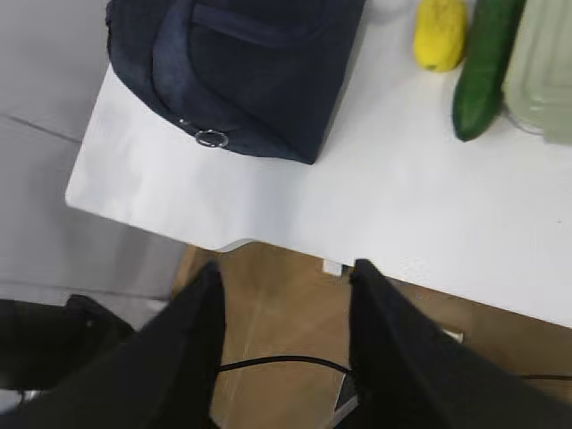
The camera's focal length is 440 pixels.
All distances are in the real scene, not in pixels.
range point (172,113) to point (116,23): 0.083 meters
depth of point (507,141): 0.333 meters
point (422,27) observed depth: 0.361 meters
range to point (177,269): 1.581 meters
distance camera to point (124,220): 0.630 meters
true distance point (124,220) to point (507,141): 0.503 meters
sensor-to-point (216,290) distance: 0.107 meters
